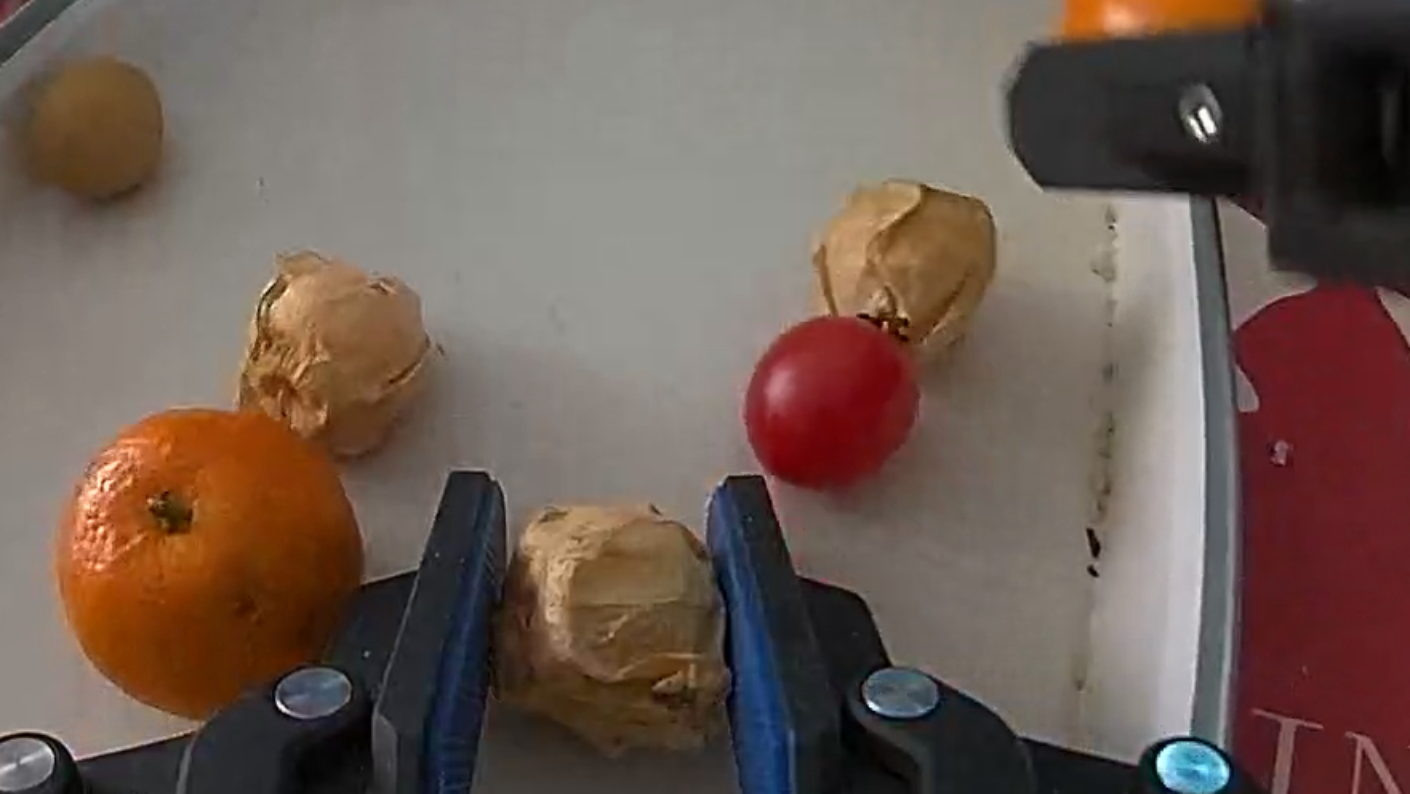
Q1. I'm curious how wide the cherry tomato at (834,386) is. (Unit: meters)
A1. 0.023 m

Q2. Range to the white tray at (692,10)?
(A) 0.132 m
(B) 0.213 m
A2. B

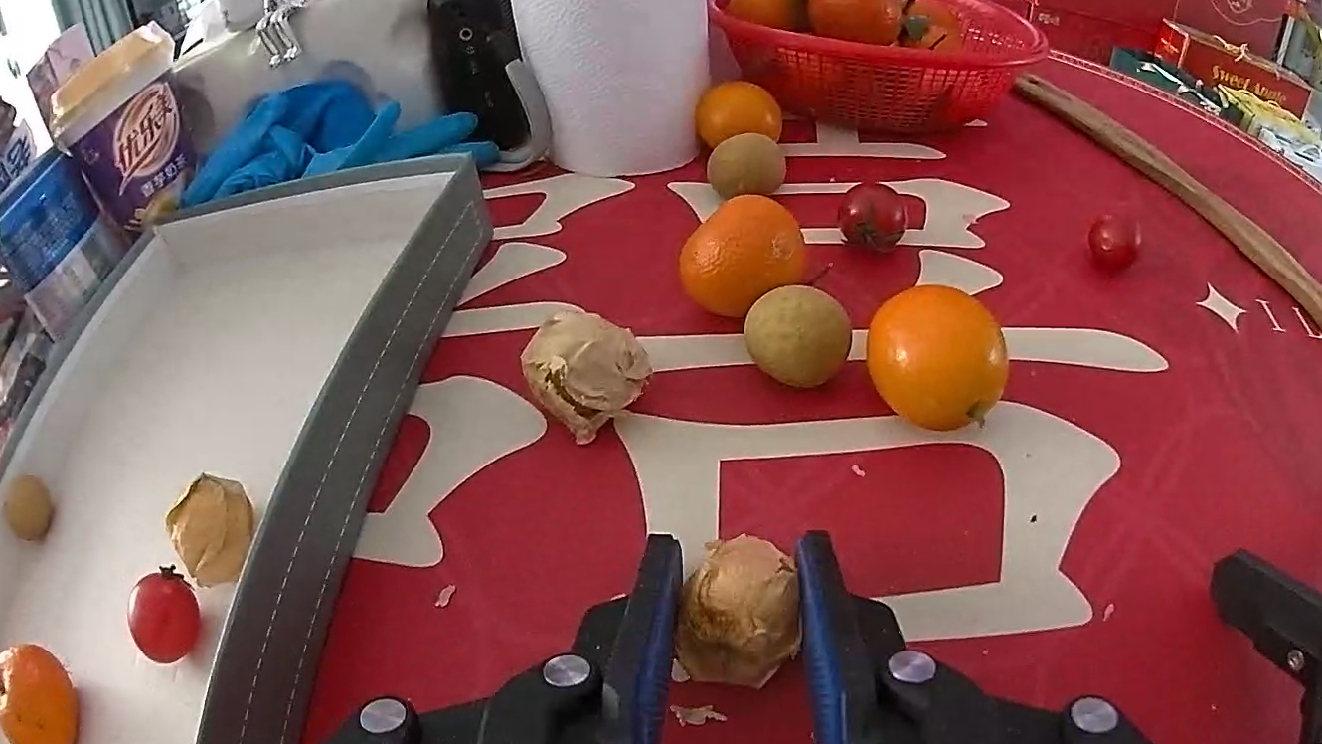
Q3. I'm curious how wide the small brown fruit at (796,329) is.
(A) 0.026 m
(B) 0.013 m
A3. A

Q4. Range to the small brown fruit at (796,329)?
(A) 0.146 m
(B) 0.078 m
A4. A

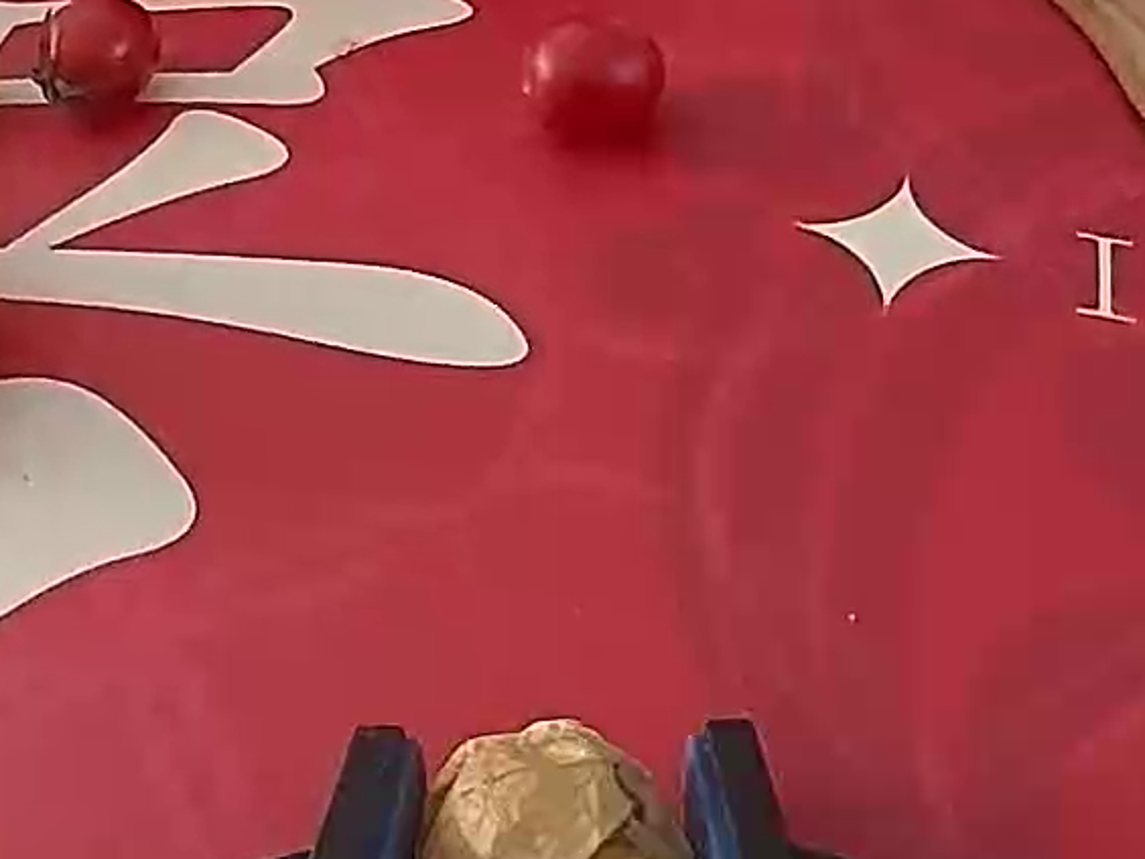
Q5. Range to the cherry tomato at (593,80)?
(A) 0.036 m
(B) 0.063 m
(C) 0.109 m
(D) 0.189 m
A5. D

